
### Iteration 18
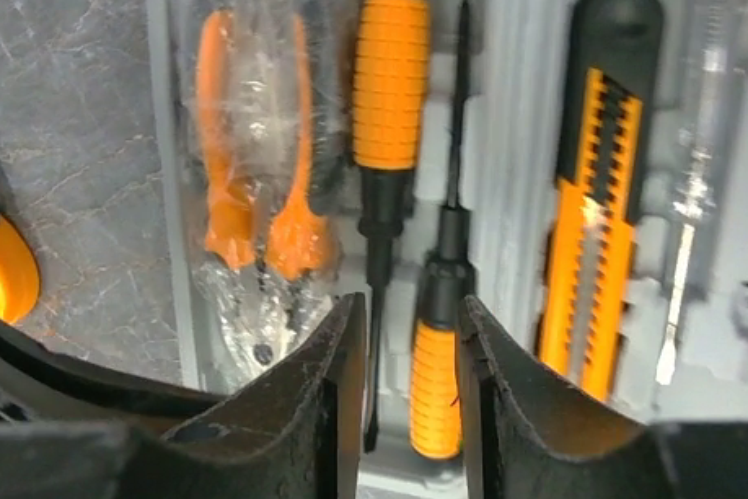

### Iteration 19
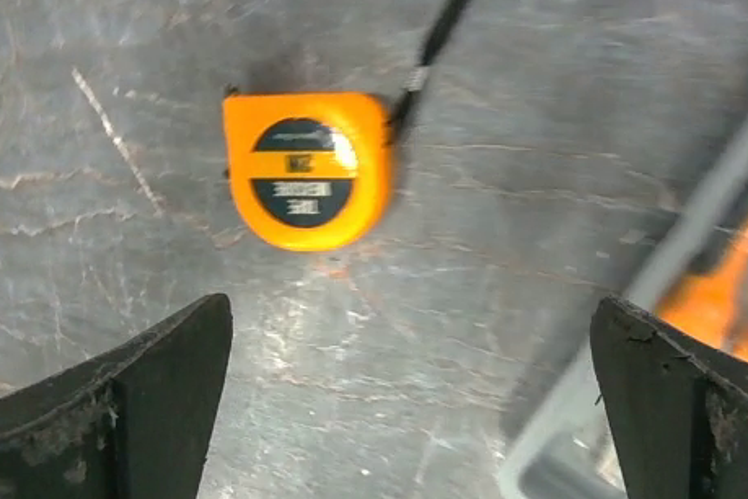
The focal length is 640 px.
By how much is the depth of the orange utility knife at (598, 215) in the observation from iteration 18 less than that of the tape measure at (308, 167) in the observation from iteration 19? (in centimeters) 3 centimeters
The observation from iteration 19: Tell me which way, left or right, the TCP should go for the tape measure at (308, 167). left
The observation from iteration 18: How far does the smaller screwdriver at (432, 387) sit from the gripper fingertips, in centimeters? ~9 centimeters
